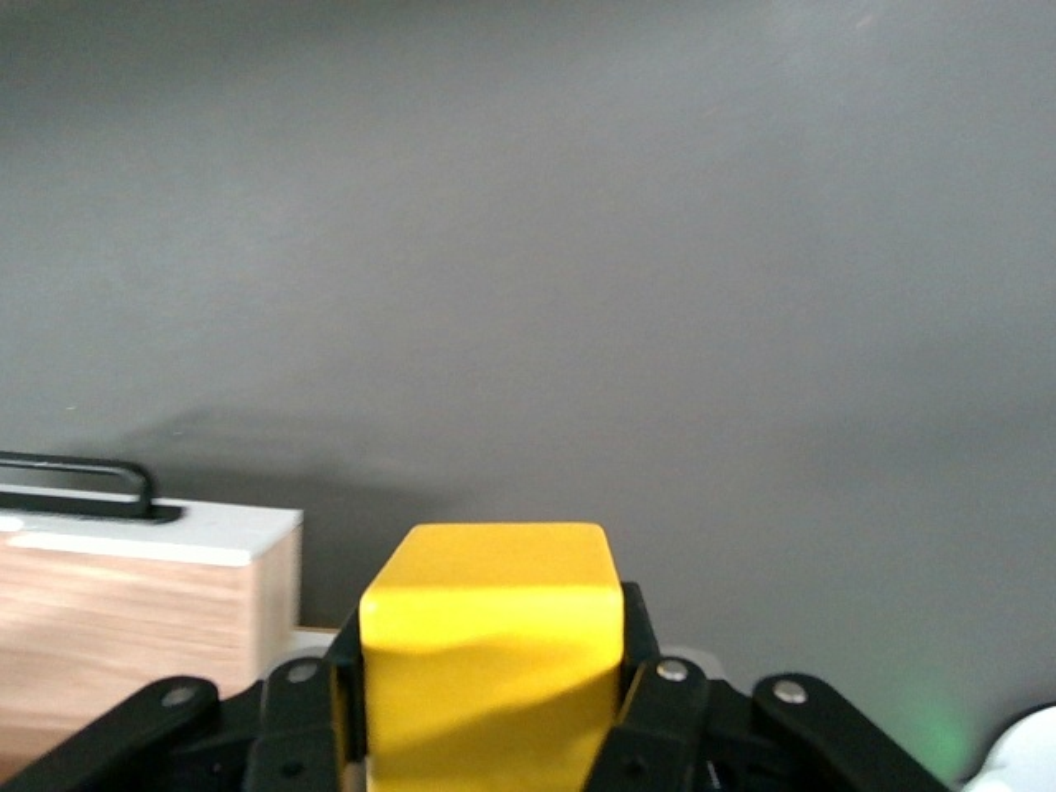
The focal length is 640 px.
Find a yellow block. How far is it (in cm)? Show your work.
Location: (492, 622)
Edge pixels: (365, 657), (619, 657)
Apparent span = 619 − 365 = 254 px
True span ≈ 5.2 cm
Depth = focal length × true span ÷ apparent span = 640 × 5.2 ÷ 254 = 13.1 cm
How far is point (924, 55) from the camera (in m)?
0.482
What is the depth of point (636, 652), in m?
0.125
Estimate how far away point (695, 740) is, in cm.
9.3
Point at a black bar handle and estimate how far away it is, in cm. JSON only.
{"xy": [141, 507], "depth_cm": 40.6}
